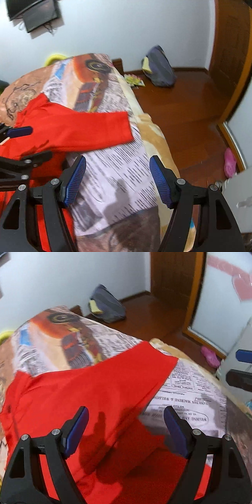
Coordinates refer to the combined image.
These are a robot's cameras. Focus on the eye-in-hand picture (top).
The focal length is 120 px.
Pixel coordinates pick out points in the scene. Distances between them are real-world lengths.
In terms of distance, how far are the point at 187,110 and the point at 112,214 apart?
1072 millimetres

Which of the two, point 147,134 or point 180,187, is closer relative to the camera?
point 180,187

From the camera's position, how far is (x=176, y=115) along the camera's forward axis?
38.30 inches

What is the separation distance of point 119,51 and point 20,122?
1.218 metres

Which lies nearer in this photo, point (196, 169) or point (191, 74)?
point (196, 169)

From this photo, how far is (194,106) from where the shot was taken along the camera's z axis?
1.031 m

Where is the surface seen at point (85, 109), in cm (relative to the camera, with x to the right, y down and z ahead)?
(-13.0, -5.4, 37.1)

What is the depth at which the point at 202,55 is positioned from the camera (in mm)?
1266

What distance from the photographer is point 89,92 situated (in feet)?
1.411

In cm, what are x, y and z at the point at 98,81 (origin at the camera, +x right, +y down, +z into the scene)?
(-11.5, -19.0, 47.1)

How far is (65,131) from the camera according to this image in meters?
0.242

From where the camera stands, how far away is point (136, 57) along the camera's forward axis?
1.252 m

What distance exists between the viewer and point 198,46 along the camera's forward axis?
3.791 feet

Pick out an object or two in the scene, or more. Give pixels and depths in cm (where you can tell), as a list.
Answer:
- dark bag (159,68): 111.7 cm
- wooden floor (188,116): 95.4 cm
- black screen (33,11)
- pink slipper (230,162)
- tan blanket (150,135): 28.0 cm

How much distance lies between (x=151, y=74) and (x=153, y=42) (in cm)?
43.0

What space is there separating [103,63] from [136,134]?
0.483 meters

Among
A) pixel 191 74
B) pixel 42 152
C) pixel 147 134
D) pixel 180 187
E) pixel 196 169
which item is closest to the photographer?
pixel 180 187

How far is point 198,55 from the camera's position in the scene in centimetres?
126.7
